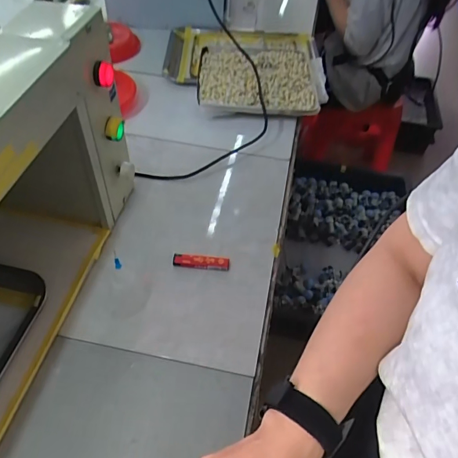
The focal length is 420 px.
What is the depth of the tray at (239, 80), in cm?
89.4
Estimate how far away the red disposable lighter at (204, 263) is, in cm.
59.6
